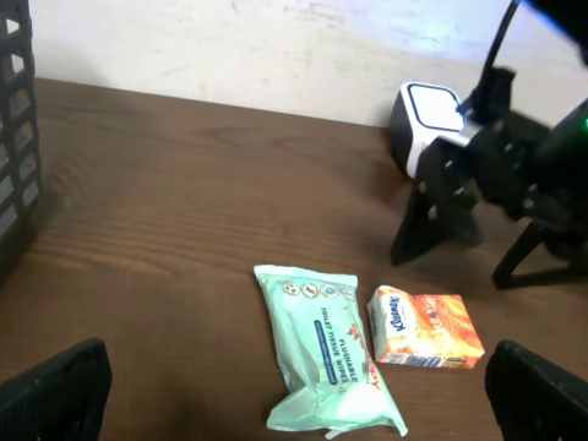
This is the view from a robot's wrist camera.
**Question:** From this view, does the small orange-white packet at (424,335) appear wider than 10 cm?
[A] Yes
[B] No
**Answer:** [B] No

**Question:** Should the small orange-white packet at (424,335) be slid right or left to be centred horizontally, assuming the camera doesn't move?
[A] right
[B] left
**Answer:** [B] left

